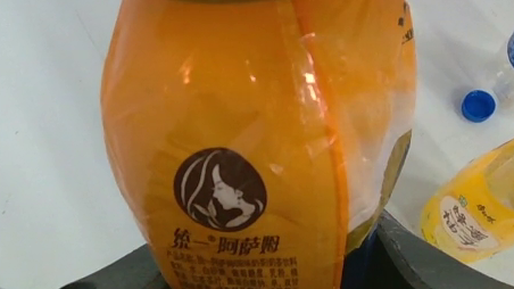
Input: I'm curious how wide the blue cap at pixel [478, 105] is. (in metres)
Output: Roughly 0.032 metres.
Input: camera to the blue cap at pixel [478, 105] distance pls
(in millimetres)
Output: Roughly 443 millimetres.
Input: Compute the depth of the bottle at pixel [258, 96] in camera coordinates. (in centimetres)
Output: Roughly 7.0 centimetres.
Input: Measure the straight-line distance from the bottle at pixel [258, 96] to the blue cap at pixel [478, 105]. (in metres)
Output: Roughly 0.419 metres.
